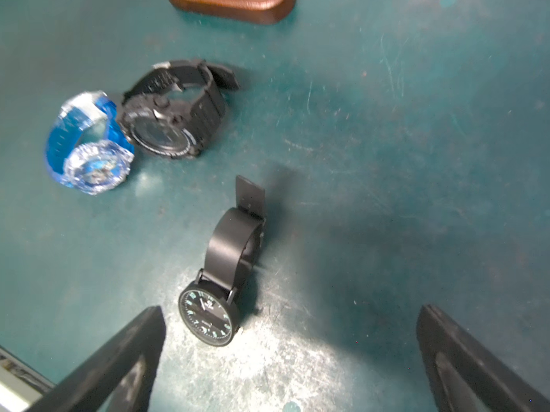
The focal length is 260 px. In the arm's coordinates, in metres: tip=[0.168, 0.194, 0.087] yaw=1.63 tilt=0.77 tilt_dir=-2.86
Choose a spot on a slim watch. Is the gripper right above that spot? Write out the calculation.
Slim watch: at (225, 269)
Going straight down, the gripper lands at: (314, 292)
Error right in the image ~ -0.046 m
Error up in the image ~ 0.015 m
Image right, in the arm's axes = (cos(yaw), sin(yaw)) = (cos(1.63), sin(1.63)) = (-0.059, 0.998)
Image up, in the arm's axes = (-sin(yaw), cos(yaw)) = (-0.998, -0.059)
Move = error right * image right + error up * image up = -0.046 * (-0.059, 0.998) + 0.015 * (-0.998, -0.059) = (-0.012, -0.047) m
Target = tip + move = (0.168, 0.194) + (-0.012, -0.047) = (0.156, 0.147) m
Distance to move = sqrt((-0.012)**2 + (-0.047)**2) = 0.049 m
Lined up (within 0.02 m)? 0.049 >= 0.02, so no
